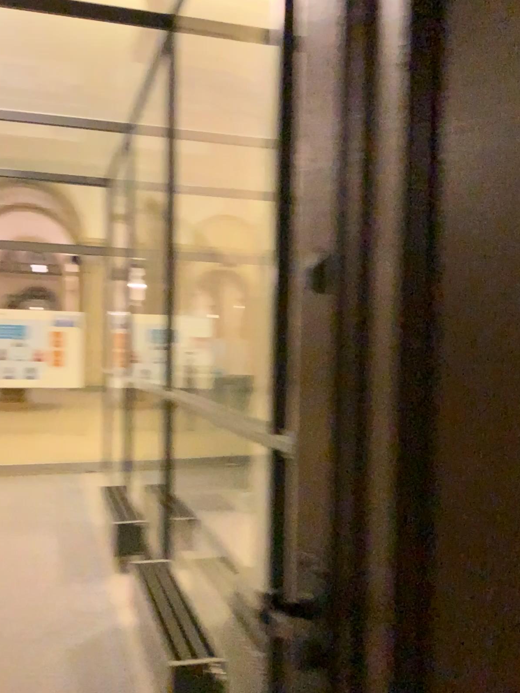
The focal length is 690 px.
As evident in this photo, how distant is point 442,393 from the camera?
67 centimetres

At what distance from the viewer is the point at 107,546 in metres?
4.39

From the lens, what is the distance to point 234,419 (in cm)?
234

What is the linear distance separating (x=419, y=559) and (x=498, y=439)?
161 millimetres

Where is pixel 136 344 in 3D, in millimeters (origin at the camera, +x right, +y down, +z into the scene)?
(-717, -9, 4030)

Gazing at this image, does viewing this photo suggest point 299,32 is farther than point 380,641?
Yes

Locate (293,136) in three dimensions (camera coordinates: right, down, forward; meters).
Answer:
(0.05, -0.29, 0.98)

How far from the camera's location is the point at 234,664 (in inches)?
102

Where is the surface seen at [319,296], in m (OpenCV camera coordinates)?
(0.08, -0.06, 0.90)

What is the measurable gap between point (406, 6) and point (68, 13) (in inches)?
136

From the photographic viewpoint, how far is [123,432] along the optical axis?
4.07 meters

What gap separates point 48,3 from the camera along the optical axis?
12.3 ft

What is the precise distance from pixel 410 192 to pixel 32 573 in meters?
3.91

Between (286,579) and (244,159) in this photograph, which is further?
(244,159)

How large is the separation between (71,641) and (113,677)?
416 mm

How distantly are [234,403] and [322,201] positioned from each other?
1.64 meters

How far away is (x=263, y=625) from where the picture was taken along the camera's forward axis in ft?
2.88

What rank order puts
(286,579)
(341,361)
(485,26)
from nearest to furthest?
(485,26), (341,361), (286,579)

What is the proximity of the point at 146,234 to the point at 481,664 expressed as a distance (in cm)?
356

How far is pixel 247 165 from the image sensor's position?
3.38 m

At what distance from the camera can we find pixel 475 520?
0.63 meters

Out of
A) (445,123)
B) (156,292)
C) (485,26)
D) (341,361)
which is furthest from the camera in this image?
(156,292)

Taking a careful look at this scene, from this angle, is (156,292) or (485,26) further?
(156,292)
